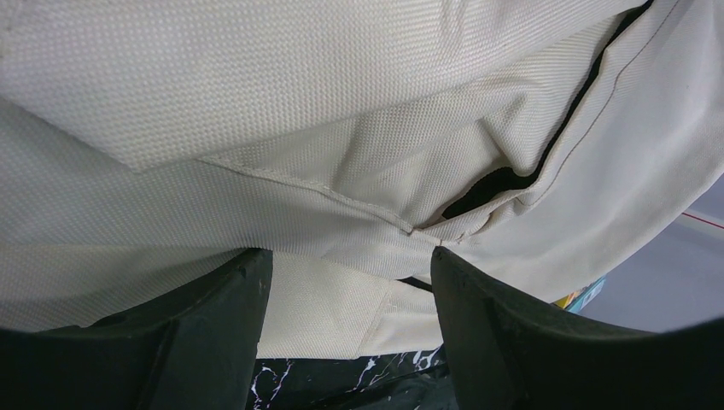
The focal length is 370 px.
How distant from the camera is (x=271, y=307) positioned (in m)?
0.164

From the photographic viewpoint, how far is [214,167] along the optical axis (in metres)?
0.102

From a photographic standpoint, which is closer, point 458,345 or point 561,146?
point 458,345

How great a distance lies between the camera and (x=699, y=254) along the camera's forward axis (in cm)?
62.1

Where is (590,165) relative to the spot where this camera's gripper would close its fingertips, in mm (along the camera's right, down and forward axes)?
(128, -41, 46)

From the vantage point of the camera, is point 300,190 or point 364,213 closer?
point 300,190

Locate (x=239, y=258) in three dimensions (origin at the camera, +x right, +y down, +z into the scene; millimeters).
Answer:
(-39, 17, 123)

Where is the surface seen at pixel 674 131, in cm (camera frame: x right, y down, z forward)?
(18.7, -4.5, 21.3)

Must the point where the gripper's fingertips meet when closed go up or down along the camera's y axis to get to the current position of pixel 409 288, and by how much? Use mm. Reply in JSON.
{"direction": "down", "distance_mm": 27}

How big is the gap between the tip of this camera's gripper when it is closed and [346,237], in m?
0.007

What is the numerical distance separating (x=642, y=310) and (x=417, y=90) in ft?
2.645

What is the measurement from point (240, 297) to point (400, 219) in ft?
0.252

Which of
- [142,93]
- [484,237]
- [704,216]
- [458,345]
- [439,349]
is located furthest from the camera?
[704,216]

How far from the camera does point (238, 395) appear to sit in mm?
108

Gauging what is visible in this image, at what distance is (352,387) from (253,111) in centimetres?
24.8

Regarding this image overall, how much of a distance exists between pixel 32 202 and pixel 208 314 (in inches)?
1.95

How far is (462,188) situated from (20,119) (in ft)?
0.453

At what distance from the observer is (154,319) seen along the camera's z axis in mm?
73

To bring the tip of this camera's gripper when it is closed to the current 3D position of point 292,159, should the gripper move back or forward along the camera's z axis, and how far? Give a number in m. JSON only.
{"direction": "back", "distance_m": 0.036}

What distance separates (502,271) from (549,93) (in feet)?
0.494

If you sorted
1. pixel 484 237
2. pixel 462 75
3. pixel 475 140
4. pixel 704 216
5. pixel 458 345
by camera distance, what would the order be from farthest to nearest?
pixel 704 216 → pixel 484 237 → pixel 475 140 → pixel 458 345 → pixel 462 75

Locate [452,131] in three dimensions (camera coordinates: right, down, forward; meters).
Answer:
(0.031, -0.025, 0.119)

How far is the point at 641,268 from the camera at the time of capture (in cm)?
67.5

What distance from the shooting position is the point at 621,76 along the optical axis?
0.472ft

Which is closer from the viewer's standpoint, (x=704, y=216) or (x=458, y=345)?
(x=458, y=345)

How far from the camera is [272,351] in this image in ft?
0.586

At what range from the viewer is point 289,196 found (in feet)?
0.400
